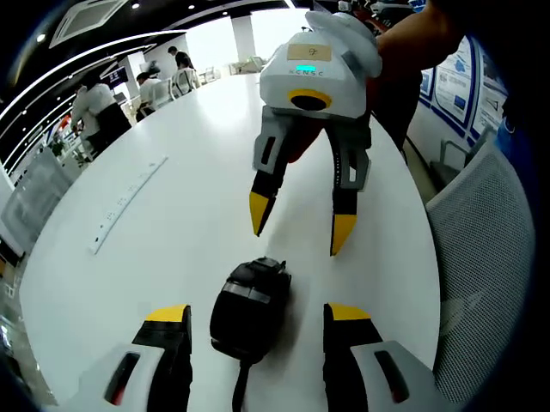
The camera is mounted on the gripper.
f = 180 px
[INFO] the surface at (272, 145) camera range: 16.5 centimeters
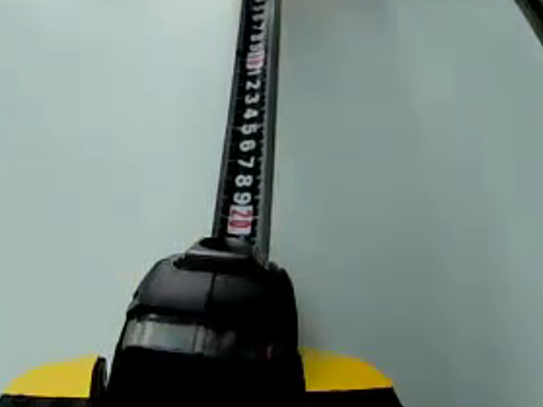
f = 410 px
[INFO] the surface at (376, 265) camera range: 18.2 centimeters
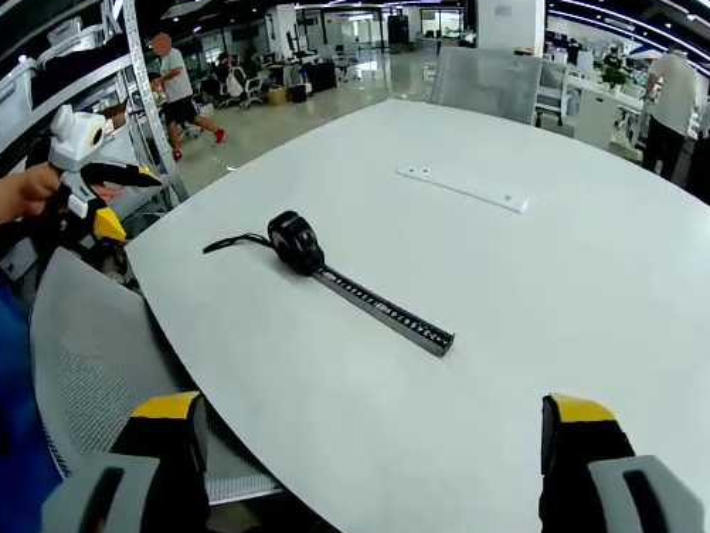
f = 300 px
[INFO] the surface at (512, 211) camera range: 52.0 centimeters
